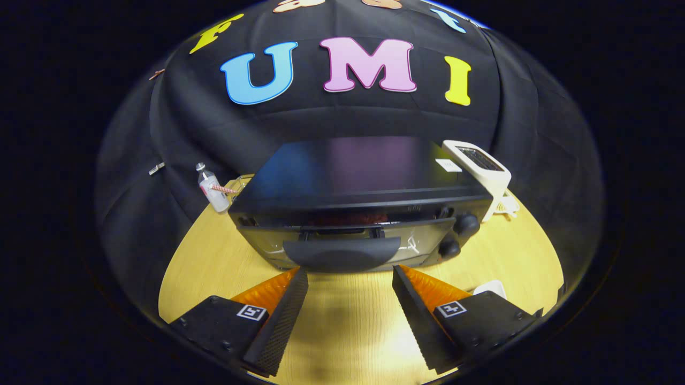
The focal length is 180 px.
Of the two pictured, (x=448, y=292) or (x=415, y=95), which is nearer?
(x=448, y=292)

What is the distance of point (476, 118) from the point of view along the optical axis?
22.89 inches

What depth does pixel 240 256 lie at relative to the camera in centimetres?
31.3

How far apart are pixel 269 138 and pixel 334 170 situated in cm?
55.1

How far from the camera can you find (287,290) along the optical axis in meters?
0.10

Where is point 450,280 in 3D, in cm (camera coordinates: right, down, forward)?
(18.6, 16.9, 24.4)

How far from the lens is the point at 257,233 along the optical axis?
18.5cm

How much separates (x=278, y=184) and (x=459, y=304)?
0.706 feet

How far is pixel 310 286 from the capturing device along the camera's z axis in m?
0.26

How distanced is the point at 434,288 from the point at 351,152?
232 mm

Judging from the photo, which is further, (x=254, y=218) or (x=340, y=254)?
(x=254, y=218)

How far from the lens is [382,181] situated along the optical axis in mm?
189

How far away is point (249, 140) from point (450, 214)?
73.2 centimetres

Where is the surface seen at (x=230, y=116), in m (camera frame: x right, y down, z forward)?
(-0.475, -0.386, 0.515)

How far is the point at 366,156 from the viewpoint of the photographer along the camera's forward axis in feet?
0.80

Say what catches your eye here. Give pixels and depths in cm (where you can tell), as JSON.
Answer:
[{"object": "pale wooden table", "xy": [353, 321], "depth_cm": 20.6}, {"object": "small clear bottle", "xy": [210, 193]}, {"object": "curved door handle", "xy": [342, 253], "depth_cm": 14.8}, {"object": "toaster oven", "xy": [358, 214], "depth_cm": 16.6}, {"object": "white appliance", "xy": [479, 166], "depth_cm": 30.3}]

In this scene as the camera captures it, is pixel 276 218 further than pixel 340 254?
Yes

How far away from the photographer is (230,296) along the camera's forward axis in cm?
23.1
